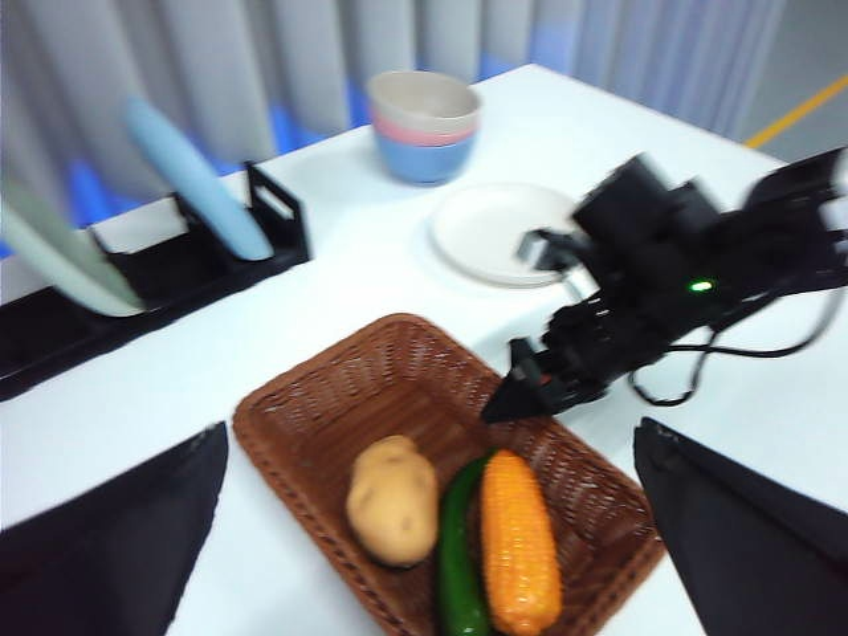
Question: remaining TCP advance to the green cucumber near <457, 558>, in metres? No need to be exact.
Answer: 0.22 m

Question: Report the depth value at the tan potato near <394, 498>. Give it in metres. No need to be exact.
Answer: 0.42 m

Question: If we only count the gripper's forward direction, how far is the orange corn near <520, 543> from the fingertips, in metres? No need to be exact.
Answer: 0.21 m

Question: To center the tan potato near <394, 498> on the gripper's axis, what sideways and vertical motion is required, in metres? No need to be exact.
Answer: 0.03 m to the left; 0.20 m down

Question: I need to center on the green cucumber near <457, 558>. Shift left or right?
Answer: Right

Question: What's the distance between the gripper's fingertips and the brown wicker basket near <306, 399>, in metres? No need to be exact.
Answer: 0.39 m

Question: Which way in the onboard image, up or down, gets the tool pointing at the green cucumber near <457, 558>?
Answer: Down

